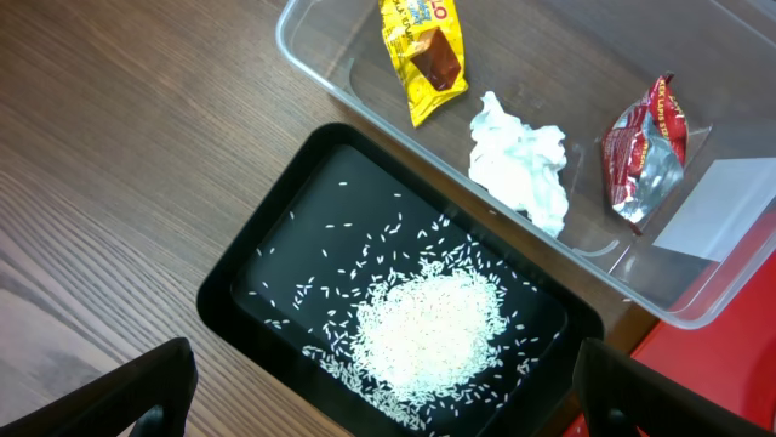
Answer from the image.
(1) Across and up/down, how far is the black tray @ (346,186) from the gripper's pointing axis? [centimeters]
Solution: Left by 3.6 centimetres and down by 4.8 centimetres.
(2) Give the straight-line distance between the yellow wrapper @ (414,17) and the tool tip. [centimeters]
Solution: 24.7 centimetres.
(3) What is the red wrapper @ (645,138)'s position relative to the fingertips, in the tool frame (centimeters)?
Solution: Right by 18.2 centimetres, up by 0.1 centimetres and forward by 20.4 centimetres.
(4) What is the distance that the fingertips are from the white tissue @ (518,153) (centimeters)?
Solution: 23.8 centimetres.
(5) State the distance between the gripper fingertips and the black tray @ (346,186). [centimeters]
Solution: 24.5 centimetres.
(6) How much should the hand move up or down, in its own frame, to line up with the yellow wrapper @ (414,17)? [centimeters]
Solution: Up by 7.8 centimetres.
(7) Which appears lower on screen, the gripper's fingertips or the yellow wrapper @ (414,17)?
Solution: The gripper's fingertips.
